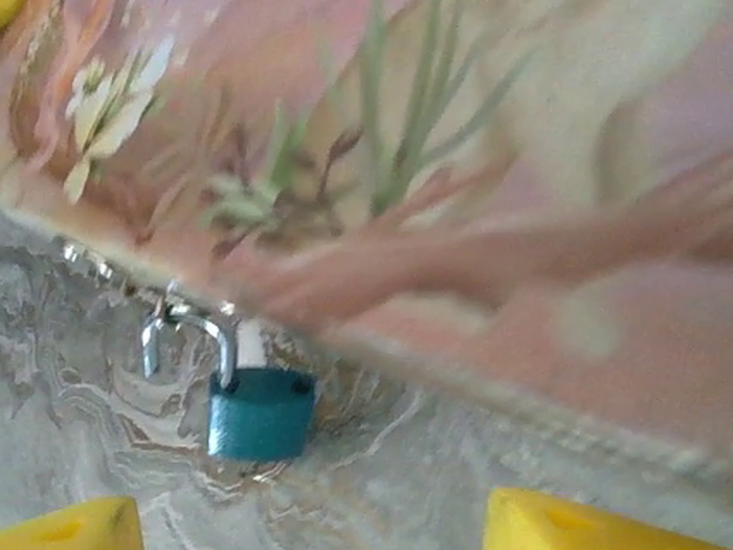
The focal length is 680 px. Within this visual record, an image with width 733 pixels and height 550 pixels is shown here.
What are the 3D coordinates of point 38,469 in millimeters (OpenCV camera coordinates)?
(-125, 74, 245)

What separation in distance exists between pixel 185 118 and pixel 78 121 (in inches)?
1.36

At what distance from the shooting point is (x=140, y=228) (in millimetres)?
101

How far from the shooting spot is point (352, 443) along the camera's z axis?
0.549 ft

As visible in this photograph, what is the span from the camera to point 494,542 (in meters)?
0.093

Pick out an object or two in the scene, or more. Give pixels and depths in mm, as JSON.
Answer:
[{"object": "padlock", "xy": [261, 416], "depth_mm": 153}]

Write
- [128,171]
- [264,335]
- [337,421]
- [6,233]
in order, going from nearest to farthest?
[128,171], [337,421], [264,335], [6,233]

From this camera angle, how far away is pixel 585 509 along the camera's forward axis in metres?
0.085

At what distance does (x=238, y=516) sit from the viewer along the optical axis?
0.181 metres

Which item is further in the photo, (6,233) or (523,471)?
(6,233)

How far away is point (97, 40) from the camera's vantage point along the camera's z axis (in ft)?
0.433

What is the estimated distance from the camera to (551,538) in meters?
0.077

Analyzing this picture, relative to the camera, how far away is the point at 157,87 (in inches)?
4.34

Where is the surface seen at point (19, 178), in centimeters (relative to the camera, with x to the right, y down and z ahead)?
(-7.1, -2.0, 13.1)

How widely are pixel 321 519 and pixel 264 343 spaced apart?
2.13 inches

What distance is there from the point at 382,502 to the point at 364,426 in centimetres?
1.9

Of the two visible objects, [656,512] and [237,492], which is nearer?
[656,512]
